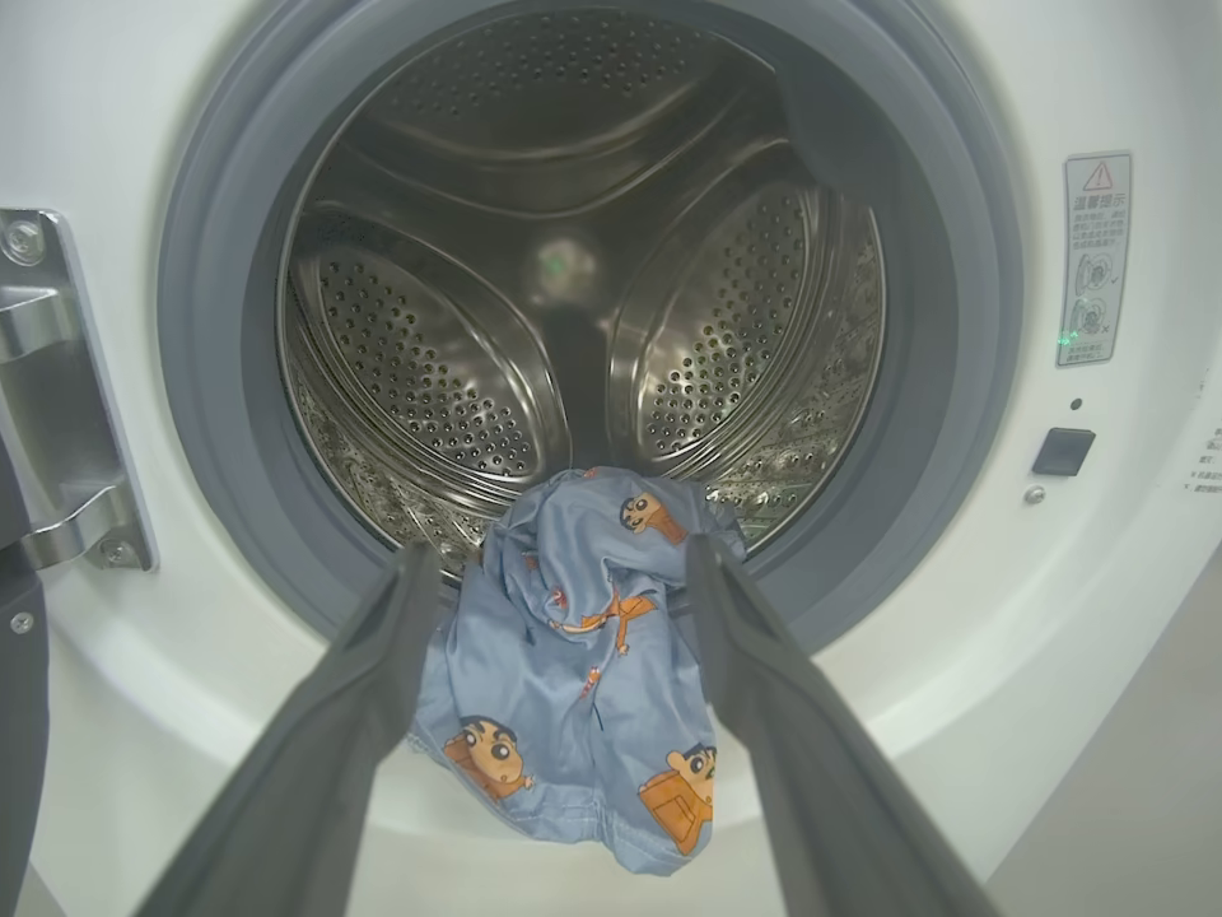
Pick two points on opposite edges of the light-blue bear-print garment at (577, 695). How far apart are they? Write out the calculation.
Actual span ~ 19.7 cm
Edges: (552, 839), (618, 470)
Apparent span = sqrt((618 - 552)**2 + (839 - 470)**2) = 375 px
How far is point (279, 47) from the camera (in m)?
0.17
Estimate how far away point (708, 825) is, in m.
0.28
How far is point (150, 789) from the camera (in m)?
0.28
